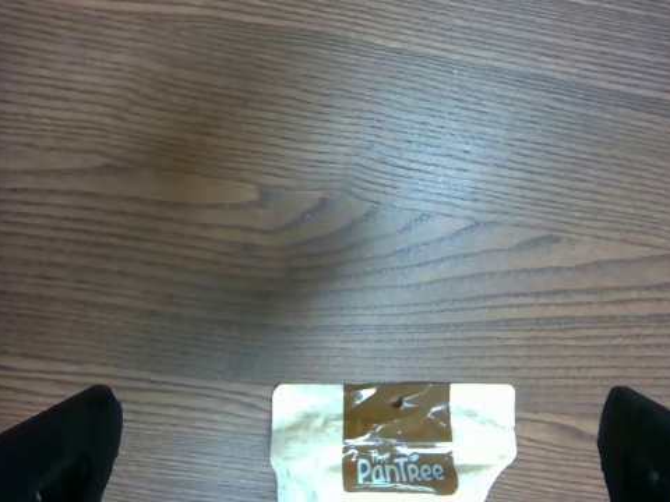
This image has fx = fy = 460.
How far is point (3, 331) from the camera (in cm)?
26.4
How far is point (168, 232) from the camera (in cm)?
26.2
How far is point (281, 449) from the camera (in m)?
0.278
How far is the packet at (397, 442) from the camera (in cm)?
29.9
